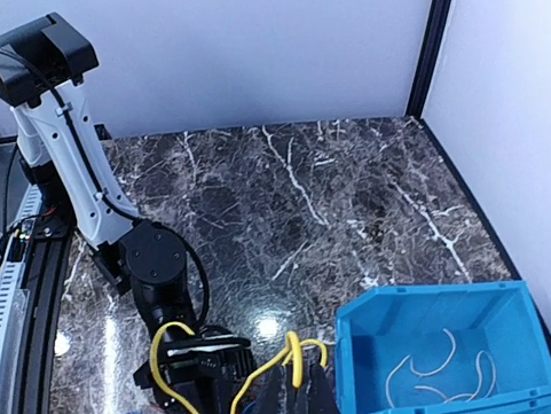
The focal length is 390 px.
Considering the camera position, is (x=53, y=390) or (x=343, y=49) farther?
(x=343, y=49)

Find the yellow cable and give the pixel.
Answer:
(294, 349)

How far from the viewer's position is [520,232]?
0.575 meters

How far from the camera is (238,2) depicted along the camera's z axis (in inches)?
25.71

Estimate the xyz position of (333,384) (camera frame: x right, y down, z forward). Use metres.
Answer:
(0.071, 0.223, 0.456)

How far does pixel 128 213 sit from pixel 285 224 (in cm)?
28.8

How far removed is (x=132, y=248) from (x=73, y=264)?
0.940ft

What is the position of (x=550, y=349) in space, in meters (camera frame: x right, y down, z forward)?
(0.422, 0.230, 0.480)

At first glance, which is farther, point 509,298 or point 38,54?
point 509,298

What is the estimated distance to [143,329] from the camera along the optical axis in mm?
500

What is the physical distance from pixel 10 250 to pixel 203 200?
13.98 inches

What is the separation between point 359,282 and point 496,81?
421 mm

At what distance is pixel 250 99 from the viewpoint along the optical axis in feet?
2.676

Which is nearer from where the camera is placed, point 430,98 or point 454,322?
point 454,322

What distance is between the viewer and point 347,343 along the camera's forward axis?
1.430 feet

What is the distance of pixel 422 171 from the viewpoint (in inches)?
28.35

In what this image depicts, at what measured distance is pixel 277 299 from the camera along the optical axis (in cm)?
53.9

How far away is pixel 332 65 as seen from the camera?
0.786 metres

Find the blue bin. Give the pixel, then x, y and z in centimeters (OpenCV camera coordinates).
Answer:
(431, 295), at (17.8, 10.4, 42.1)
